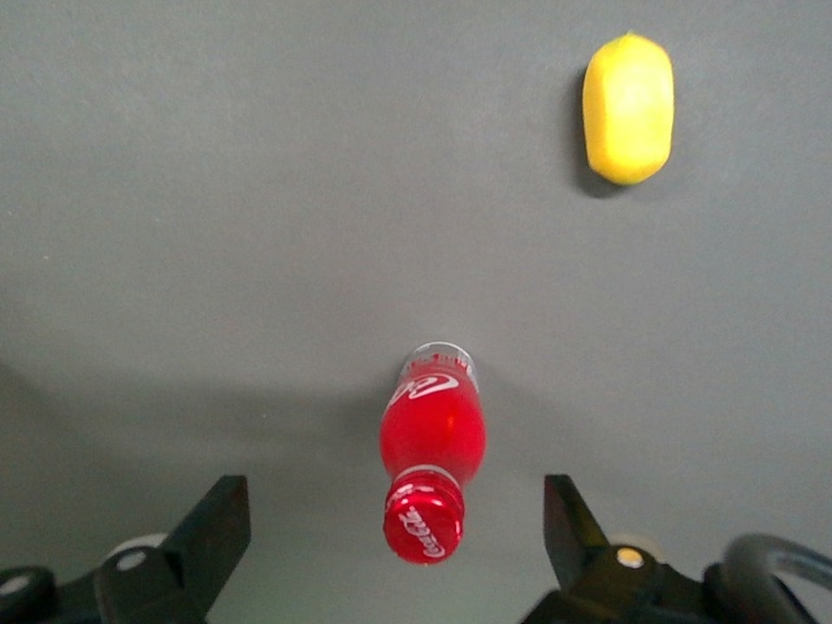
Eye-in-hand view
To reach the bottle at pixel <430, 449>, the hand has to go right.
Looking down the gripper's axis, the fingertips are behind the bottle at pixel <430, 449> by 4.3 cm.
